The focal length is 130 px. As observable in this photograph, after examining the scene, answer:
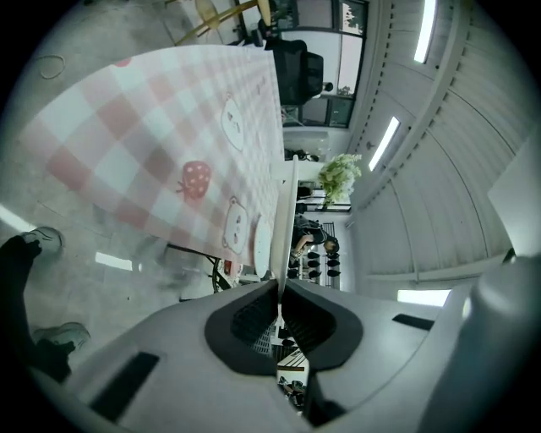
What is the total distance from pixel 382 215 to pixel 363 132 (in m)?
2.460

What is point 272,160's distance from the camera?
1.586ft

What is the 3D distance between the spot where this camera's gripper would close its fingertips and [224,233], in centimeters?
9.3

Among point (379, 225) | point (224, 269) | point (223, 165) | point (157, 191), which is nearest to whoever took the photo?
point (157, 191)

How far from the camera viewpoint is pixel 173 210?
0.083 metres

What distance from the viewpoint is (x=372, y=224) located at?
2864mm

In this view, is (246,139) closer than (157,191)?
No

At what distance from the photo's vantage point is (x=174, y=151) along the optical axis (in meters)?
0.078

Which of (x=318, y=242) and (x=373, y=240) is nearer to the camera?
(x=318, y=242)

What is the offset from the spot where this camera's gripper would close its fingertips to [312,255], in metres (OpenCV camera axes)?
(0.781, 0.759, 2.462)

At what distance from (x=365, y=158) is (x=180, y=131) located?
427.4 centimetres

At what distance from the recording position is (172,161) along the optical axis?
77 millimetres

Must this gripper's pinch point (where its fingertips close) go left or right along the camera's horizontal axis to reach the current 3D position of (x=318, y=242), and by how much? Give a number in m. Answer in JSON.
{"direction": "right", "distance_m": 0.632}

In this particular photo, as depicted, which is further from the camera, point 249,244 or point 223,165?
point 249,244

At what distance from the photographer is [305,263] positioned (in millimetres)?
2570

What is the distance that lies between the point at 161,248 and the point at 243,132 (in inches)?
36.01

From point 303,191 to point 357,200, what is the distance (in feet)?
8.624

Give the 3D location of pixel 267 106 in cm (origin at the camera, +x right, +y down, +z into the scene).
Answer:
(-2.4, -37.6, 35.7)

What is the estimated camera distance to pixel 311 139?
3100 millimetres

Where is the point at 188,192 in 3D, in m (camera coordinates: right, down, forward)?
(-0.074, -0.022, 0.098)

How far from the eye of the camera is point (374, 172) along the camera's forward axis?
2698 millimetres

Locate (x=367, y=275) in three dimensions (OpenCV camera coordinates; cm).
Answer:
(237.7, 149.5, 271.0)

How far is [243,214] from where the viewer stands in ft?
0.720

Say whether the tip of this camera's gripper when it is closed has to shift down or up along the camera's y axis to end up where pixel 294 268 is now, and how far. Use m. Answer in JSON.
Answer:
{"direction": "down", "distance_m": 1.023}

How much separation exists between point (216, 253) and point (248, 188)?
5.58 inches

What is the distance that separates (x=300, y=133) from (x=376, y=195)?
2.657 meters

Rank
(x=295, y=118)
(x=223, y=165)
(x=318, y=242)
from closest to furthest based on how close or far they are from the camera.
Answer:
(x=223, y=165) < (x=318, y=242) < (x=295, y=118)
